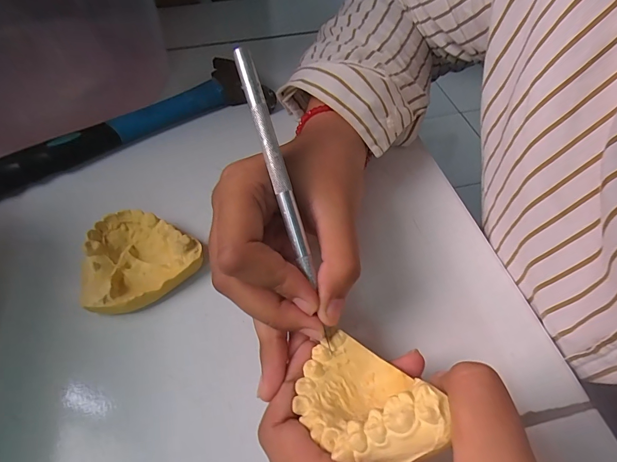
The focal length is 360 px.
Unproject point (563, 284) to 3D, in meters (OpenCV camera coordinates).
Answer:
(0.123, 0.026, 0.174)

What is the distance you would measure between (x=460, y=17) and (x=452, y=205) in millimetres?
124

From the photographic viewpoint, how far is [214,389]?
0.582 ft

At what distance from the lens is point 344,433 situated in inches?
5.01

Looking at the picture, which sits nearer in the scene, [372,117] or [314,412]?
[314,412]

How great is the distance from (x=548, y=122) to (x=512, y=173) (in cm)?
3.0

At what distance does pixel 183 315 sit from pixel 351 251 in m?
0.10

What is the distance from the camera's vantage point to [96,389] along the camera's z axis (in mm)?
175

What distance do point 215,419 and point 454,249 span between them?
172 mm

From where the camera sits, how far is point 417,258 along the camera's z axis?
0.23m

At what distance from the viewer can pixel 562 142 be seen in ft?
0.54

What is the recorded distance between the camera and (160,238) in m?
0.22

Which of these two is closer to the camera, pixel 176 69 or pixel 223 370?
pixel 223 370

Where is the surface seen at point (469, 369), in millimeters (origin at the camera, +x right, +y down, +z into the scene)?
(50, 43, 112)

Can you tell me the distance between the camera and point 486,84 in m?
0.21

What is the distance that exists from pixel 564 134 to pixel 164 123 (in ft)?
0.89

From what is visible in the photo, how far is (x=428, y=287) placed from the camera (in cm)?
21.4

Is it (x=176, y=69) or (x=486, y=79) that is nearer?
(x=486, y=79)

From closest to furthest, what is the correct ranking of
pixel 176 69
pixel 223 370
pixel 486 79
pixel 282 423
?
pixel 282 423, pixel 223 370, pixel 486 79, pixel 176 69

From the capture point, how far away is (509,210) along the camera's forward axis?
7.78 inches

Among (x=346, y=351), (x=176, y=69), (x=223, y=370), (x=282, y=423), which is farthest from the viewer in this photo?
(x=176, y=69)

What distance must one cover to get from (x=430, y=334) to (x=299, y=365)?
0.08 meters

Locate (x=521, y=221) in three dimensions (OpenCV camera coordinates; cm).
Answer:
(11.1, -0.5, 18.7)
